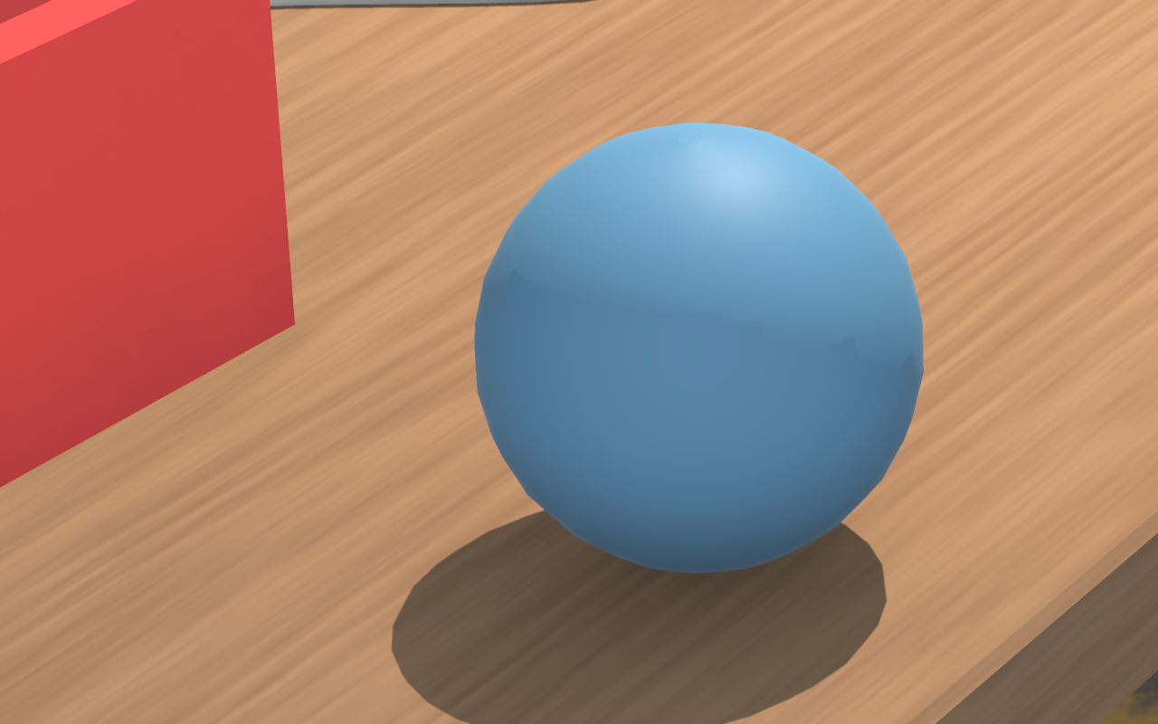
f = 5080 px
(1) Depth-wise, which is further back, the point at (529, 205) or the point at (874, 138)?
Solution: the point at (874, 138)
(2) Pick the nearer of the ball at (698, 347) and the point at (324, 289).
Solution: the ball at (698, 347)
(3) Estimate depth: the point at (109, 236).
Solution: 88.6 centimeters
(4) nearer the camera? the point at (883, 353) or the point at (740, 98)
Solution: the point at (883, 353)
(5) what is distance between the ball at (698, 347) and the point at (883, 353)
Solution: 3.3 centimeters
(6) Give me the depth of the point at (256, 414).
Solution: 89.9 centimeters
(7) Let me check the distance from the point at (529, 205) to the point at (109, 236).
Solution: 9.9 centimeters
